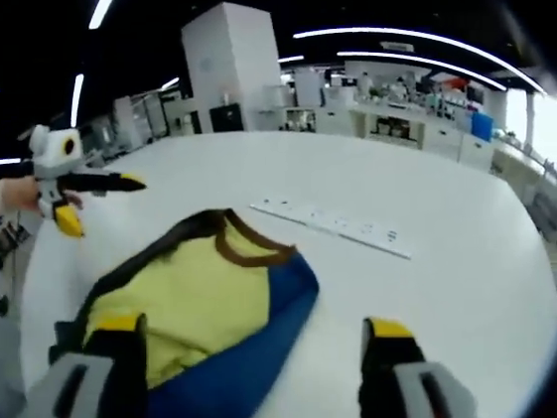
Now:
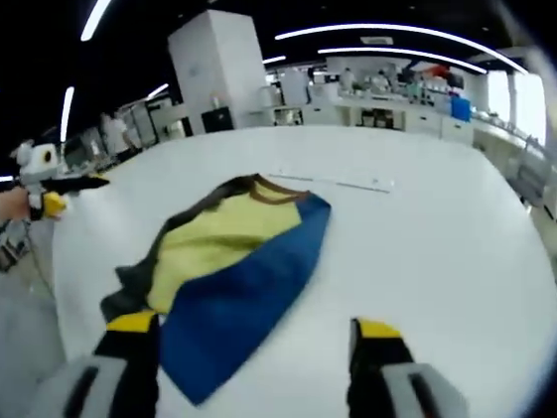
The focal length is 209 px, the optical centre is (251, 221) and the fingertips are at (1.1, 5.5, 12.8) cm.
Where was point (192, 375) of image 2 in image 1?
out of view
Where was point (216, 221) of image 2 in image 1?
[163, 285]
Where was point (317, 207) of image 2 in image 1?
[298, 289]
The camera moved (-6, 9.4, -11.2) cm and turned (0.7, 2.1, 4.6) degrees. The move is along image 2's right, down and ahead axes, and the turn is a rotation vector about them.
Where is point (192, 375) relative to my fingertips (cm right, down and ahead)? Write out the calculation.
Match in image 1: out of view, so can't triangulate
Depth by eye ≈ 15.7 cm
Right of the camera ≈ -5.7 cm
Down from the camera ≈ 15.1 cm
From the fingertips = (right, down, depth) - fingertips = (-5.7, 15.1, 15.7) - (1.1, 5.5, 12.8) = (-6.8, 9.6, 2.9) cm
Is that point where the fingertips would close? no
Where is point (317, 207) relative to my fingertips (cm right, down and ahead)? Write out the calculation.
Match in image 1: (298, 289)
Lens distortion: small
Without the rotation = (298, 289) rotated by (-0.7, -2.1, -4.6) degrees = (296, 288)
Parallax in y = 288 - 207 = 81 px
Pixels from centre = 288 - 221 = 67 px
Depth = (focal length · move down - pixels from centre · move ahead) / parallax = (209 · 9.4 - 67 · (-11.2)) / 81 = (1964.6 - (-750.4)) / 81 = 2715 / 81 = 33.5 cm
Right of the camera ≈ 10.9 cm
Down from the camera ≈ -2.4 cm
From the fingertips = (right, down, depth) - fingertips = (10.9, -2.4, 33.5) - (1.1, 5.5, 12.8) = (9.8, -7.9, 20.7) cm
Is that point where the fingertips would close? no
